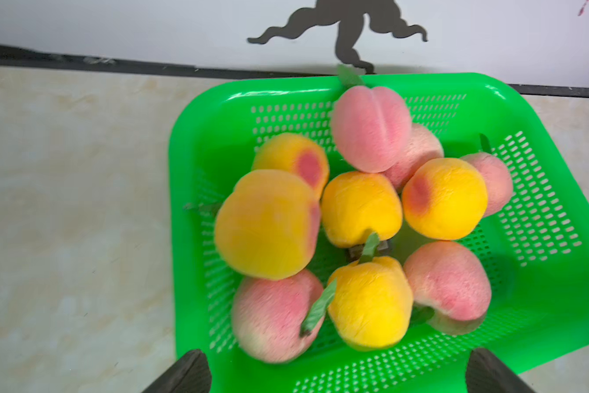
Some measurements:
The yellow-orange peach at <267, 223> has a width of 6.8 centimeters.
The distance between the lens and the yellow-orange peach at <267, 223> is 18.4 centimeters.
